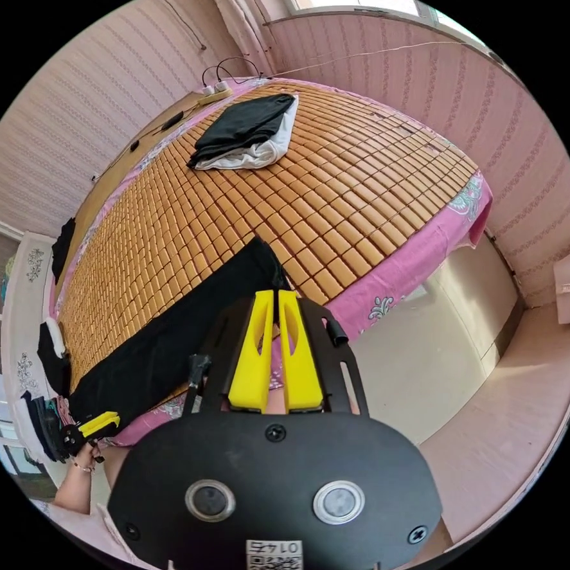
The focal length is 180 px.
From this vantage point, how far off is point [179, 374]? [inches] 9.4 in.
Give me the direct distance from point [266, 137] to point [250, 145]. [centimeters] 3.8 cm.
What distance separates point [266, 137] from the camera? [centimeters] 28.2 cm.
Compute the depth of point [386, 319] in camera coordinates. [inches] 26.3 in.
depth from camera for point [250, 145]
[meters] 0.299 m.
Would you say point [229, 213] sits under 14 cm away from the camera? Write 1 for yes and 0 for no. 0
